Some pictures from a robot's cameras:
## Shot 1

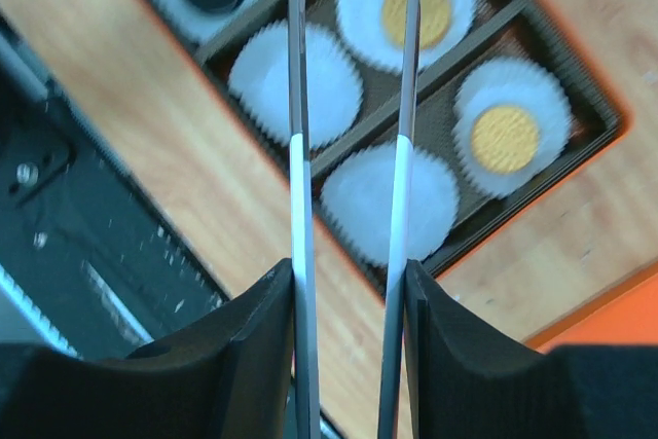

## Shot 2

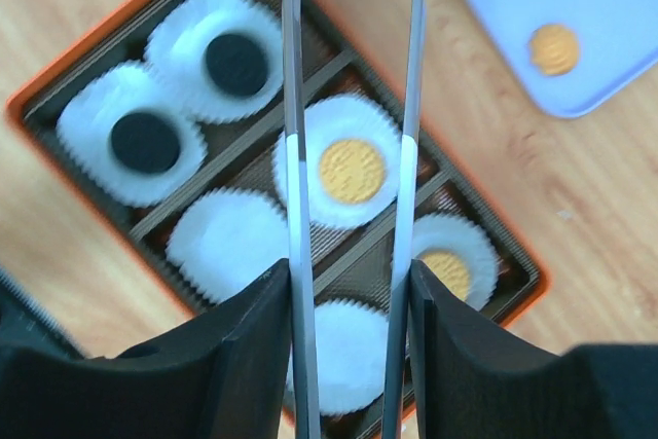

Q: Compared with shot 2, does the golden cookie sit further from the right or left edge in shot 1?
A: left
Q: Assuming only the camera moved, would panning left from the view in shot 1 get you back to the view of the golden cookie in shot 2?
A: no
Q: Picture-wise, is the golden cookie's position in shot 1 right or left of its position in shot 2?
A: right
